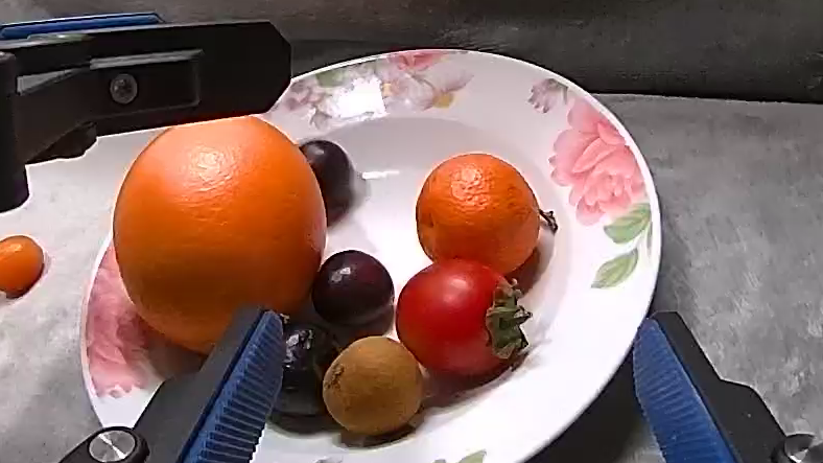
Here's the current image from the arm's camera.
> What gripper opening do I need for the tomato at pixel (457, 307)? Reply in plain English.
The breadth of the tomato at pixel (457, 307) is about 0.032 metres.
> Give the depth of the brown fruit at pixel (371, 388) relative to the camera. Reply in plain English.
The distance between the camera and the brown fruit at pixel (371, 388) comes out to 0.146 metres.
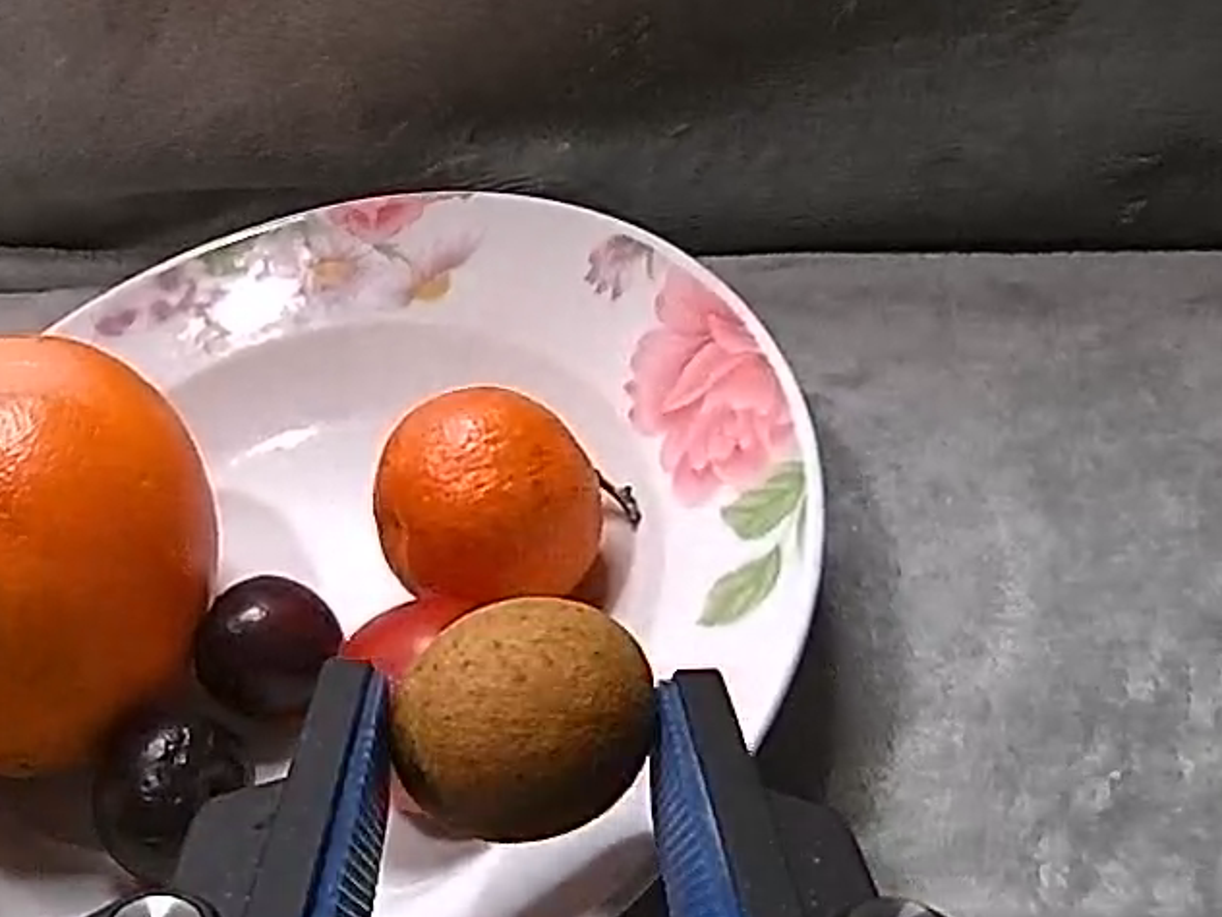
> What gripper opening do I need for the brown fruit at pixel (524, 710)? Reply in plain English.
The breadth of the brown fruit at pixel (524, 710) is about 0.026 metres.
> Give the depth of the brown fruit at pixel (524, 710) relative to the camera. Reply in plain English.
The distance between the camera and the brown fruit at pixel (524, 710) comes out to 0.110 metres.
